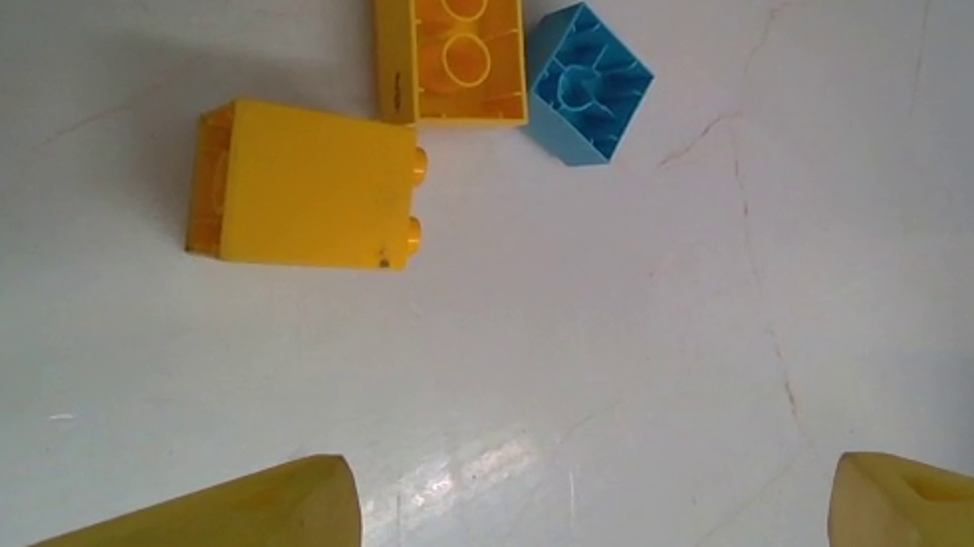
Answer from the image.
Carrying the small blue brick at pixel [586, 82] to the studs-up yellow brick at pixel [298, 187] means a horizontal move to the left in the frame.
The way the studs-up yellow brick at pixel [298, 187] must go, vertically in the frame, to land at the small blue brick at pixel [586, 82] is up.
toward the small blue brick at pixel [586, 82], the camera-relative depth direction for the studs-up yellow brick at pixel [298, 187]: farther
